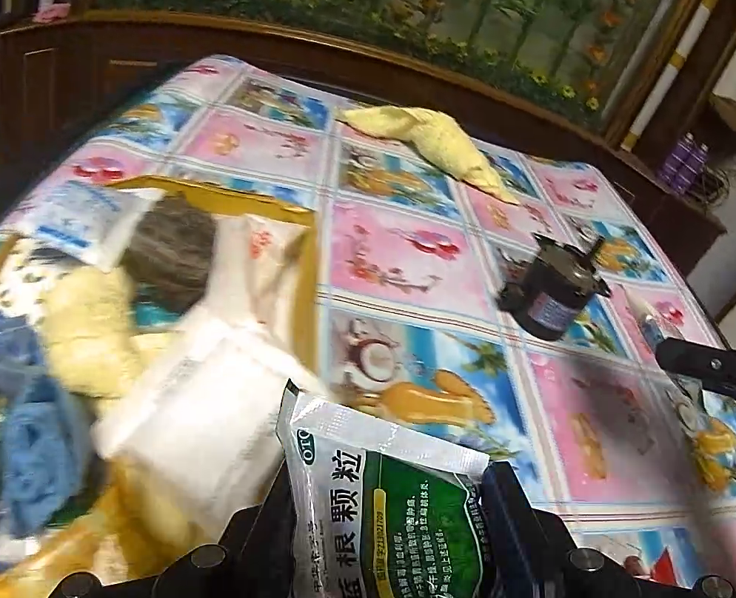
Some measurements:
Query: how far apart the spot at pixel (118, 460) and the spot at pixel (491, 297)
In centimeters, please.
Result: 30.0 cm
Query: ok so the spot at pixel (727, 135) and the spot at pixel (118, 460), which one is further away from the camera in this shot
Result: the spot at pixel (727, 135)
Query: What distance separates the spot at pixel (731, 128) from the camera? In centimeters, please.
Result: 116.2 cm
Query: how far apart the spot at pixel (513, 86) and the spot at pixel (108, 41)
In centimeters, please.
Result: 126.6 cm
Query: Would you say the spot at pixel (513, 86) is behind the spot at pixel (108, 41), depth-wise, from the camera's view? True or false?
Result: true
